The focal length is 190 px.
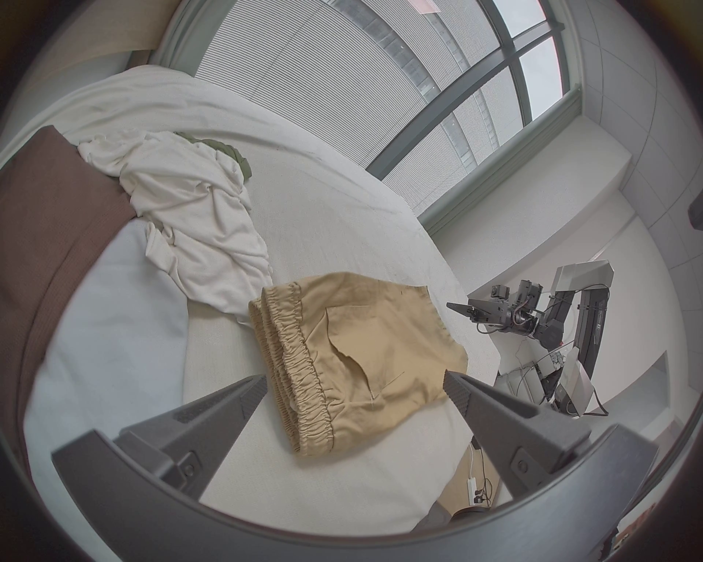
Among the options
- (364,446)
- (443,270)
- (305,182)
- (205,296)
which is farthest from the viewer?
(443,270)

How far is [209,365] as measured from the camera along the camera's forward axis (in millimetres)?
133

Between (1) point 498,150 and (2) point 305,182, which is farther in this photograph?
(1) point 498,150

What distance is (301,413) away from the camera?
0.124 meters

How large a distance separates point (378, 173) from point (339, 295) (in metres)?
1.374

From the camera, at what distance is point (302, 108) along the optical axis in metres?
0.842

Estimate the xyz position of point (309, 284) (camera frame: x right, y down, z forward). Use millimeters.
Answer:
(-39, 3, 178)

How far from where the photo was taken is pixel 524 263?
4.918ft

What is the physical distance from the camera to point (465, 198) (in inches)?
63.22

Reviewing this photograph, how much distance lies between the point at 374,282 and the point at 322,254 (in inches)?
4.05

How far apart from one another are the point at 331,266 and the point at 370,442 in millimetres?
267

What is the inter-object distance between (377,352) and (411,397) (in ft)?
0.303

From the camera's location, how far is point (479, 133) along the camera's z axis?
3.762ft

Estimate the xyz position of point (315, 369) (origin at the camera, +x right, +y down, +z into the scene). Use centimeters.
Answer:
(-3.1, 7.7, 15.5)

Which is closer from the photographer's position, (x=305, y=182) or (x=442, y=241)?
(x=305, y=182)

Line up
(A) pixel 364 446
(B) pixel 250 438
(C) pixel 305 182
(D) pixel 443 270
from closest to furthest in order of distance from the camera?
(B) pixel 250 438 → (A) pixel 364 446 → (C) pixel 305 182 → (D) pixel 443 270

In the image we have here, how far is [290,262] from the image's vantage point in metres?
0.269

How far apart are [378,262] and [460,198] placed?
5.514ft

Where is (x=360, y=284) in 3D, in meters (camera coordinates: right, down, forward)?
(0.014, 0.004, 0.284)

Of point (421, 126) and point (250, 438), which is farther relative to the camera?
point (421, 126)

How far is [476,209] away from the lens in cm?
170.0

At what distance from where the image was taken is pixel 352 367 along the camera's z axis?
193 mm

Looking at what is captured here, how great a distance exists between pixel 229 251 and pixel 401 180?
1.581m
